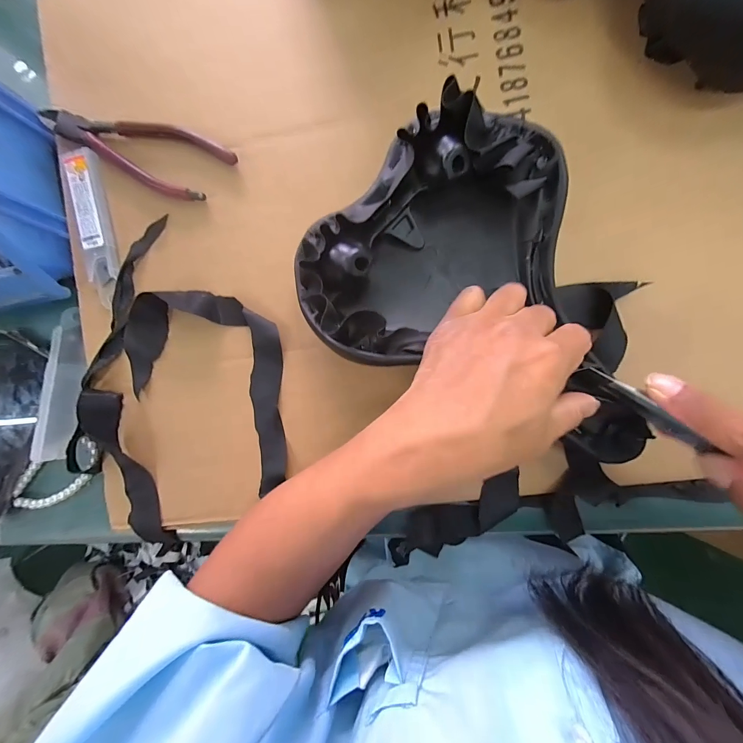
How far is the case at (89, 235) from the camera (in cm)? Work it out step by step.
Edge pixels: (75, 149), (109, 309)
True size parallel to the image plane ≈ 13.3 cm
Size in the image = √((109 − 75)² + (309 − 149)²) = 164 px
Focal length ≈ 340 px
Distance from the camera = focal length × true size ÷ size in the image = 340 × 13.3 ÷ 164 = 27.6 cm
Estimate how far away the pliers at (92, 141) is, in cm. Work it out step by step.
Edge pixels: (40, 111), (237, 162)
True size parallel to the image plane ≈ 16.5 cm
Size in the image = √((237 − 40)² + (162 − 111)²) = 203 px
Distance from the camera = focal length × true size ÷ size in the image = 340 × 16.5 ÷ 203 = 27.6 cm
